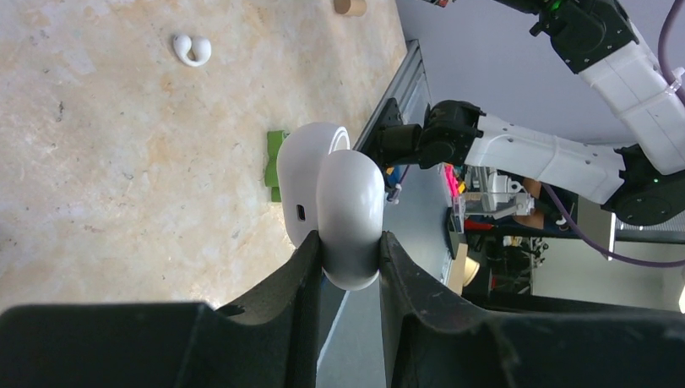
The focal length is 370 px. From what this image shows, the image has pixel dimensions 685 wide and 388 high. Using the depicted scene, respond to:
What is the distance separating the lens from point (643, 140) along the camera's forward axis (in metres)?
0.391

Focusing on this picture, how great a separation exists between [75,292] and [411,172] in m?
0.603

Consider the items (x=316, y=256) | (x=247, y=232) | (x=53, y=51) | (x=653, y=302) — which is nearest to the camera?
(x=316, y=256)

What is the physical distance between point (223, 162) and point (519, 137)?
1.205ft

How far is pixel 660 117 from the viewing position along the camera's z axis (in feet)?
1.208

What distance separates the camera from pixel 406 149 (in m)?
0.540

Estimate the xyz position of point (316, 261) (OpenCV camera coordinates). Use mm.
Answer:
(-8, 21, 116)

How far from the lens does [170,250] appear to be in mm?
268

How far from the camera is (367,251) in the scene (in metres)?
0.130

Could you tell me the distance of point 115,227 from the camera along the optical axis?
0.768 ft

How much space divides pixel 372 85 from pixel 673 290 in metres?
5.189

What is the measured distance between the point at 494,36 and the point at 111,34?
0.674m

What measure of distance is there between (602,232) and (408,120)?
73.3cm

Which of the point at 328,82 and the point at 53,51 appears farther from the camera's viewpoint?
the point at 328,82

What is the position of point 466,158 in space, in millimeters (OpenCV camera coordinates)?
(171, -49, 496)

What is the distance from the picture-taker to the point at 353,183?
120mm

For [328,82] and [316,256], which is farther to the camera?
[328,82]

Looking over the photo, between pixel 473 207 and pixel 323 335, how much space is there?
2.736 ft

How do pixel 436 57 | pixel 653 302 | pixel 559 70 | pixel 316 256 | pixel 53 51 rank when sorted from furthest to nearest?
pixel 653 302
pixel 436 57
pixel 559 70
pixel 53 51
pixel 316 256

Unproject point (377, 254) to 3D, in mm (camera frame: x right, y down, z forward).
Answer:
(13, 22, 135)

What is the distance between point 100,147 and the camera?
0.743 ft

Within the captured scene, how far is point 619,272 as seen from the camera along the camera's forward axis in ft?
14.199
